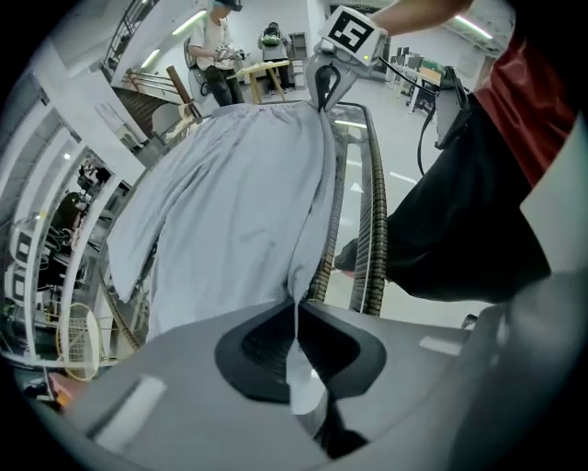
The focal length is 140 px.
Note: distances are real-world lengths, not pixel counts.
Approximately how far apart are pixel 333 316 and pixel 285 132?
23.2 centimetres

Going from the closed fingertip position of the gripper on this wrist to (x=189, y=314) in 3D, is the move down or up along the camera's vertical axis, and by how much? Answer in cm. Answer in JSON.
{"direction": "down", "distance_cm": 4.1}

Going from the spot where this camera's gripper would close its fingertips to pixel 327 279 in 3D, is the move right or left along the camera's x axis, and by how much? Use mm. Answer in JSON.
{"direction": "right", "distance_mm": 24}

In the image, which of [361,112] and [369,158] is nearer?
[369,158]

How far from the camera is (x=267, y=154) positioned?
0.164 metres

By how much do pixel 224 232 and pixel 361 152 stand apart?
0.226 metres

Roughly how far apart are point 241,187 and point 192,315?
0.164 metres

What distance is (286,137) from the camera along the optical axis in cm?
17.6

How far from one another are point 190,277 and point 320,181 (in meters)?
0.187

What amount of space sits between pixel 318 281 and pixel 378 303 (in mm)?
59

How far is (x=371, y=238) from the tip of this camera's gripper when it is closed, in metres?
0.086

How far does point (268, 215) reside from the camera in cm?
13.6

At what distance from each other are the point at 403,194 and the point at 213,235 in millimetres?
1227

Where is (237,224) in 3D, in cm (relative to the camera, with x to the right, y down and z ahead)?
(-5.8, -0.8, 13.9)

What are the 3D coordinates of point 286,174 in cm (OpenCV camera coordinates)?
(-0.7, -6.6, 15.0)

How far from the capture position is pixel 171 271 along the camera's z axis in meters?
0.146

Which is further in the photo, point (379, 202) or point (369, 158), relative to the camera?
point (369, 158)

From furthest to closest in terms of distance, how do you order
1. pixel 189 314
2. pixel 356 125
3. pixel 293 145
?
pixel 356 125 > pixel 293 145 > pixel 189 314

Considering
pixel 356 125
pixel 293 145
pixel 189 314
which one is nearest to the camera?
pixel 189 314

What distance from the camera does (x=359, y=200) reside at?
15.5cm

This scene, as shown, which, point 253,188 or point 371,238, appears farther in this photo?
point 253,188

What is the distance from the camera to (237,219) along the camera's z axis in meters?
0.140

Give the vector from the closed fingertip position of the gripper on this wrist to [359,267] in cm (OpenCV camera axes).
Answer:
(5.8, -1.9, 1.6)

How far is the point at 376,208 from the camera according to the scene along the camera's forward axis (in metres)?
0.135

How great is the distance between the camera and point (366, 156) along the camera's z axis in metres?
0.177

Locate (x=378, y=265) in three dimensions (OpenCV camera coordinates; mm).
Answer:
(77, 30, 111)

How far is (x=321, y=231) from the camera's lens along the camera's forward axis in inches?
5.08
